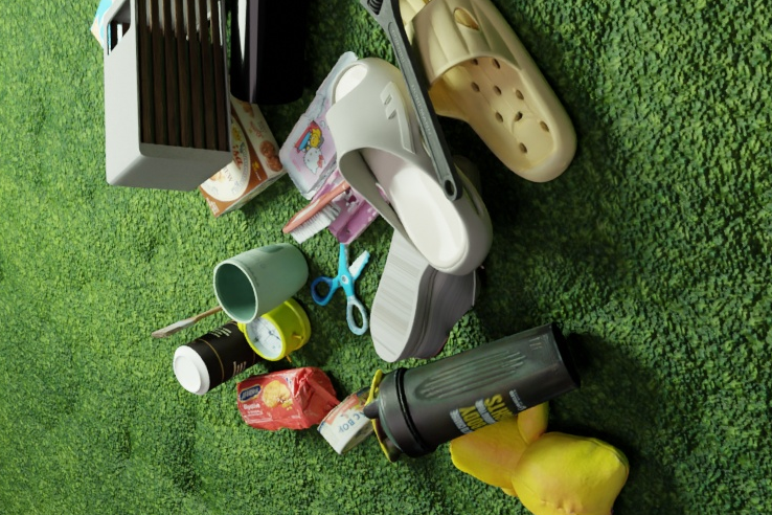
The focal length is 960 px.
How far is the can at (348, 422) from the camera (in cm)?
120.9
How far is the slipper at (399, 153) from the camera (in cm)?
96.9
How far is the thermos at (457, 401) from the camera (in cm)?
100.1
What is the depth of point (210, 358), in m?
1.289
